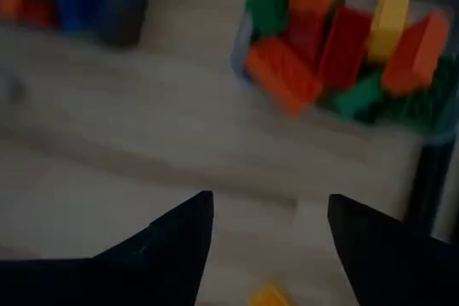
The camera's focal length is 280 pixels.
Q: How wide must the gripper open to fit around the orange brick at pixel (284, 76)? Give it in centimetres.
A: ~3.7 centimetres
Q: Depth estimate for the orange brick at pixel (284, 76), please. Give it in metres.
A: ~0.228 metres
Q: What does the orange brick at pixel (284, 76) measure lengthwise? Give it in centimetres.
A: ~6.8 centimetres
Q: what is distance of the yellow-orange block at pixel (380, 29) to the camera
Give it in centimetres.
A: ~22.0 centimetres
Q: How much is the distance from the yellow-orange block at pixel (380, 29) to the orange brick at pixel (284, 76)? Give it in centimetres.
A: ~8.5 centimetres
